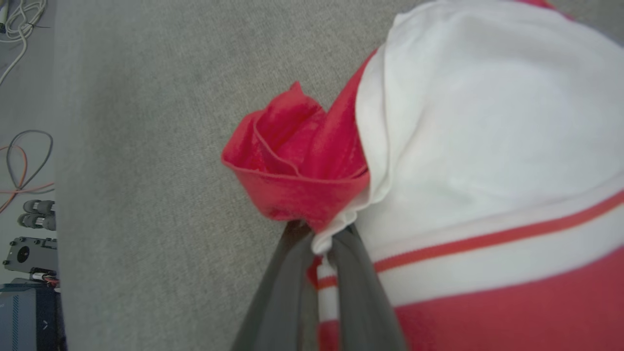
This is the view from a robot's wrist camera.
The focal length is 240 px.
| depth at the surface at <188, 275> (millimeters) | 105 |
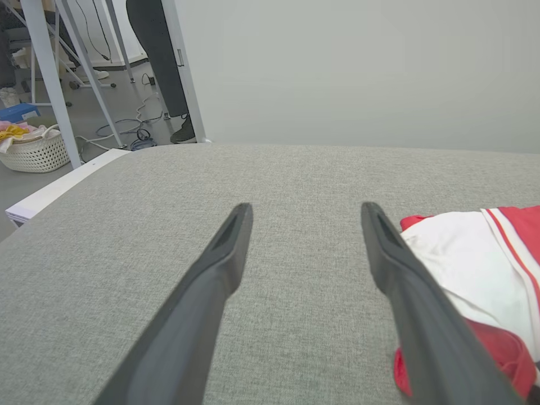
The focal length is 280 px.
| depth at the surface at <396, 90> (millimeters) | 537 |
